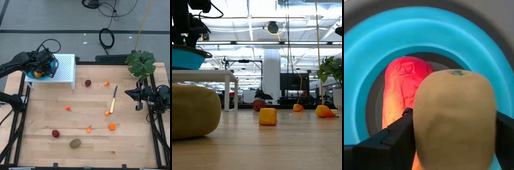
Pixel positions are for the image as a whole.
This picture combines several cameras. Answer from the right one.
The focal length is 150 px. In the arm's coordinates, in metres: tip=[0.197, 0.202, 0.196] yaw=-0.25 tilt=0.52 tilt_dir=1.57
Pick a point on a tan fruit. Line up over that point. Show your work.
Tan fruit: at (455, 117)
Where the gripper would land: (451, 113)
Offset right in the picture ≈ 0.003 m
Offset up in the picture ≈ -0.001 m
Picture right, in the arm's axes = (cos(yaw), sin(yaw)) = (cos(-0.25), sin(-0.25)) = (0.969, -0.247)
Picture up, in the arm's axes = (-sin(yaw), cos(yaw)) = (0.247, 0.969)
Move = offset right × picture right + offset up × picture up = 0.003 × (0.969, -0.247) + (-0.001) × (0.247, 0.969) = (0.003, -0.002) m
Target = tip + move = (0.197, 0.202) + (0.003, -0.002) = (0.200, 0.200) m
Distance to move = √(0.003² + (-0.002)²) = 0.004 m
Lined up before moving (within 0.02 m)? 0.004 < 0.02, so yes
